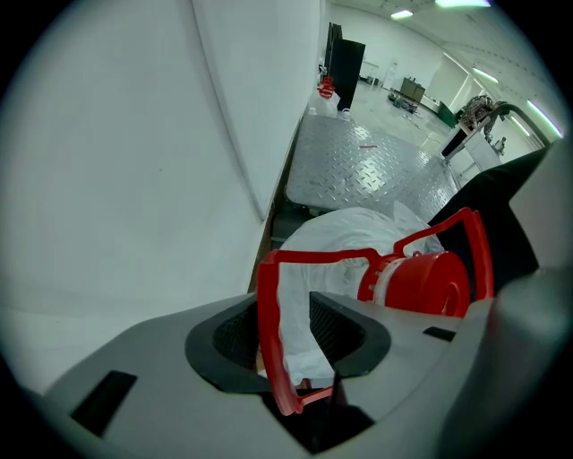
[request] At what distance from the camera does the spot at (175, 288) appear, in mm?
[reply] The spot at (175, 288) has a depth from the camera of 137 millimetres.
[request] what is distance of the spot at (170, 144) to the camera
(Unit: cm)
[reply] The spot at (170, 144) is at a depth of 9.6 centimetres.
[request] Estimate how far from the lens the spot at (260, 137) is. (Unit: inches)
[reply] From the viewpoint of this photo, the spot at (260, 137) is 10.8 inches away.
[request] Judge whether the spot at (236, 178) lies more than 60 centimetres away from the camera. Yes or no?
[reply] no
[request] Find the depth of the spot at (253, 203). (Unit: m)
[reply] From the viewpoint of this photo, the spot at (253, 203) is 0.344 metres away.
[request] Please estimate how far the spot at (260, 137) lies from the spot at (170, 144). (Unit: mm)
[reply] The distance of the spot at (260, 137) from the spot at (170, 144) is about 226 millimetres.
